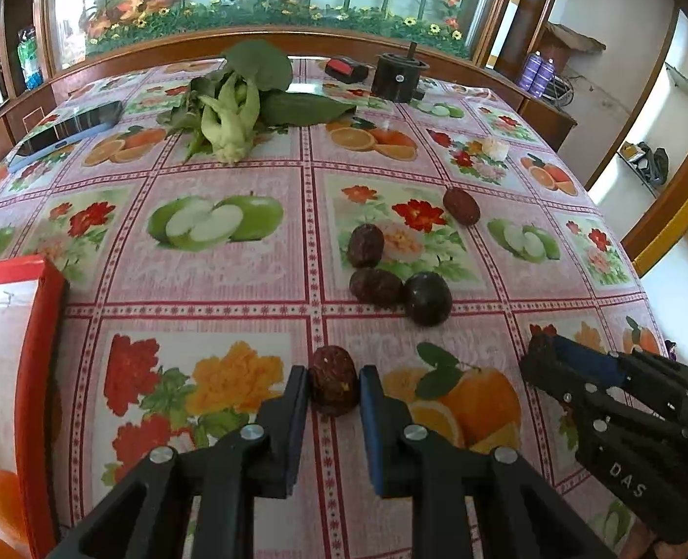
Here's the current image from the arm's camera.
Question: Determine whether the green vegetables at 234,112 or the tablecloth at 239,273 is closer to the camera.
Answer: The tablecloth

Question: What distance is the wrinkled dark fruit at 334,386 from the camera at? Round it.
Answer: 11 centimetres

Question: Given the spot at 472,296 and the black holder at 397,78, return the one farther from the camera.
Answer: The black holder at 397,78

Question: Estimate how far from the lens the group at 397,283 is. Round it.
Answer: 14 centimetres

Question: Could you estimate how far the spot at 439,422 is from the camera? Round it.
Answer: 12 centimetres

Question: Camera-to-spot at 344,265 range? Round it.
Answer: 16 centimetres

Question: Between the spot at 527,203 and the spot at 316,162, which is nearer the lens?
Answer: The spot at 316,162

